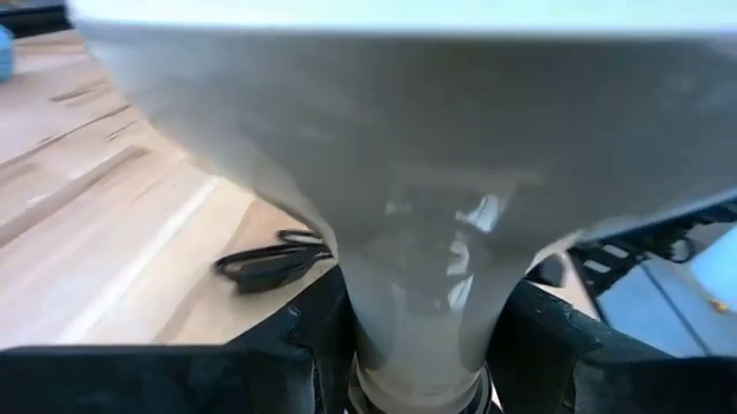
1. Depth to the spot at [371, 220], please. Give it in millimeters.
63
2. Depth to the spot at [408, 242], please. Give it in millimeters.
63
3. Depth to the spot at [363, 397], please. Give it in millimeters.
90
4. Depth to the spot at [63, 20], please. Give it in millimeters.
432
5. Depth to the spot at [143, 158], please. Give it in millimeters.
323
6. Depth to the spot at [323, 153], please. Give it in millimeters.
55
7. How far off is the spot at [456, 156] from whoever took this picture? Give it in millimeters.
54
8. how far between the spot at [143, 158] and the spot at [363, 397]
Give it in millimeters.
319
